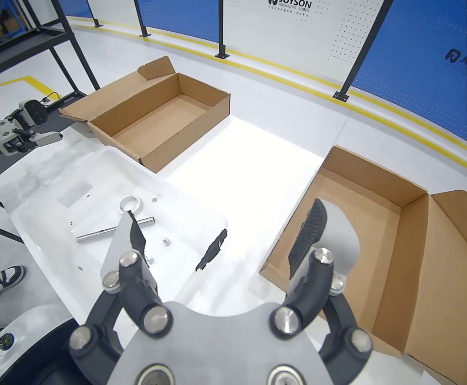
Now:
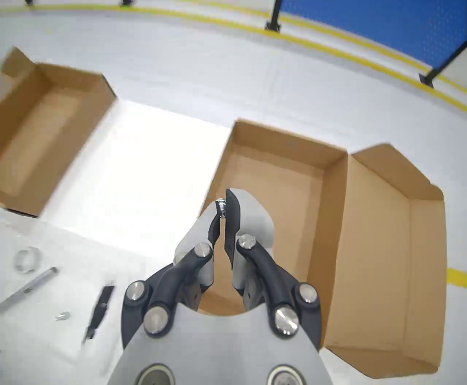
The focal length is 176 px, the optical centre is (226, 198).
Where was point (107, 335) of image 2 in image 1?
[186, 287]
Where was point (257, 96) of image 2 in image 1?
[316, 148]
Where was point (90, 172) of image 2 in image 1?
[201, 156]
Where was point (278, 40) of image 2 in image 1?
[343, 108]
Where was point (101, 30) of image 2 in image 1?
[199, 71]
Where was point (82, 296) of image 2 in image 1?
[173, 246]
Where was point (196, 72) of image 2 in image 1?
[266, 118]
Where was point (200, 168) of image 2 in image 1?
[289, 178]
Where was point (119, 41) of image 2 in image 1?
[210, 82]
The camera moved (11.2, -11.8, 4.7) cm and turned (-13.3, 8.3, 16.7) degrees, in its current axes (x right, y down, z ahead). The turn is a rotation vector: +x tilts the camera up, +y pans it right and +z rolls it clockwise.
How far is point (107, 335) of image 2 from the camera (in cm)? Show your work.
Same point in image 1: (186, 287)
Lens distortion: small
With the camera's turn undone = (186, 287) rotated by (13.3, -8.3, -16.7) degrees = (184, 253)
Shift in y = 253 - 335 = -82 px
Pixels from centre = 253 - 198 = 55 px
Depth = (focal length * move down - pixels from centre * move ahead) / shift = (176 * (-11.8) - 55 * 4.7) / (-82) = (-2076.8 - 258.5) / (-82) = -2335.3 / (-82) = 28.5 cm
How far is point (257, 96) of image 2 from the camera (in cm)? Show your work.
Same point in image 1: (316, 148)
Lens distortion: too large to triangulate
Estimated depth: about 126.5 cm
